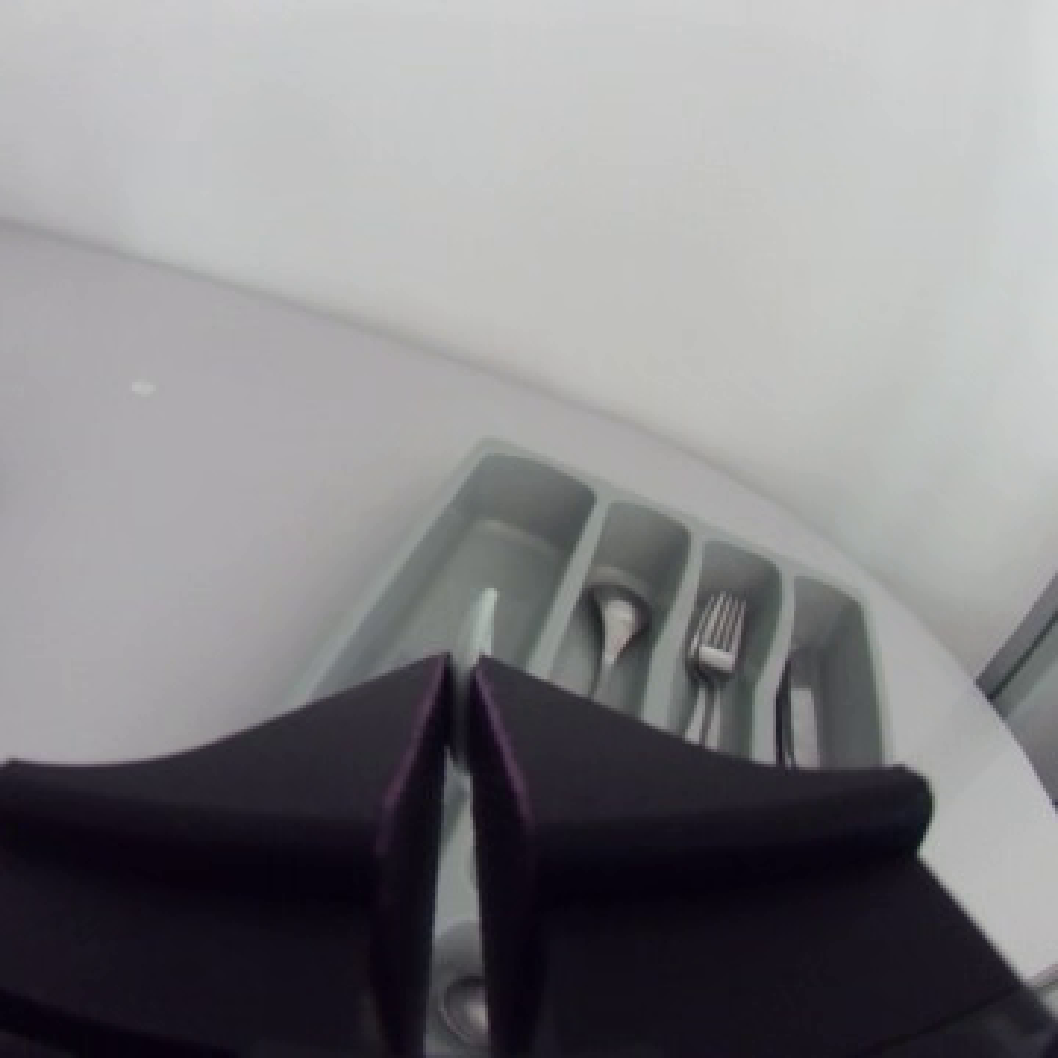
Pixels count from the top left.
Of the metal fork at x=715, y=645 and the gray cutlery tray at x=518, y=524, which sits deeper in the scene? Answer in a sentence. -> Out of the metal fork at x=715, y=645 and the gray cutlery tray at x=518, y=524, the one further from the camera is the gray cutlery tray.
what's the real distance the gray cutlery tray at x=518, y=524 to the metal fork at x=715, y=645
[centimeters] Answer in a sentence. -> The Euclidean distance from the gray cutlery tray at x=518, y=524 to the metal fork at x=715, y=645 measures 15.3 cm.
